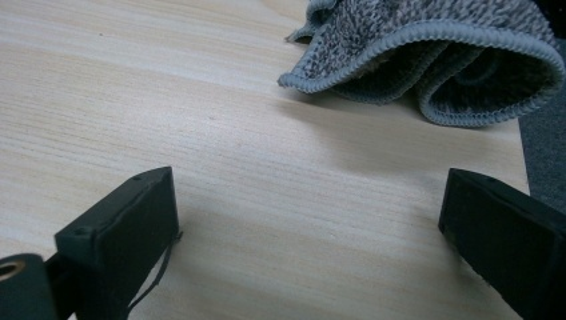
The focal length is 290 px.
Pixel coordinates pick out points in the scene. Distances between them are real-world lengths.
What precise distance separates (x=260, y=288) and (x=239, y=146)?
5.2 cm

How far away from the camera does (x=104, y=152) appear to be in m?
0.111

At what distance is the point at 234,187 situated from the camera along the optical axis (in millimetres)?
104

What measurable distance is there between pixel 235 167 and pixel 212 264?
0.115 feet

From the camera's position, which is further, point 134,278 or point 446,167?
point 446,167

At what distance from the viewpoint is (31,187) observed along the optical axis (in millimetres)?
104

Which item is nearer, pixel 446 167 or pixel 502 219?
pixel 502 219

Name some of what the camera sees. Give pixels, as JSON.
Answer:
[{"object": "towel", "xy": [426, 46]}]

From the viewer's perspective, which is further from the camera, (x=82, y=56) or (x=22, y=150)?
(x=82, y=56)

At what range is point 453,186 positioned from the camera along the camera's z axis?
80 millimetres

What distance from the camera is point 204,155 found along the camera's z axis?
0.111 m

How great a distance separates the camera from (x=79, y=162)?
10.9 cm

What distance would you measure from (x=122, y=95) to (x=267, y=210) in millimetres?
82

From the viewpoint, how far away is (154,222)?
6.8 cm

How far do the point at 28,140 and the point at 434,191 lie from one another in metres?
0.156

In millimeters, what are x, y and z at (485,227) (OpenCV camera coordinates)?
(49, 16, 70)

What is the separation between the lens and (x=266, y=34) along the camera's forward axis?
0.143m

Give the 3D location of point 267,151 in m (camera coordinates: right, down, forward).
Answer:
(-0.006, -0.003, 0.112)
